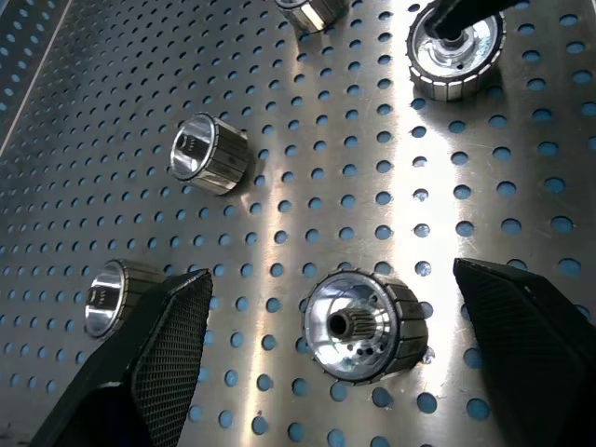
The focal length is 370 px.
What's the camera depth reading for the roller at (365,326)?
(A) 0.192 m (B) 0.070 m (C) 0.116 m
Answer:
C
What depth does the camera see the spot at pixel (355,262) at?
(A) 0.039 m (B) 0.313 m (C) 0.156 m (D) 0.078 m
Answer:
C
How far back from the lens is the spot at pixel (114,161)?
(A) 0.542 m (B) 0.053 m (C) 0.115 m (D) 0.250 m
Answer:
D
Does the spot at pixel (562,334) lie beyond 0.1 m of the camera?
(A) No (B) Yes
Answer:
A
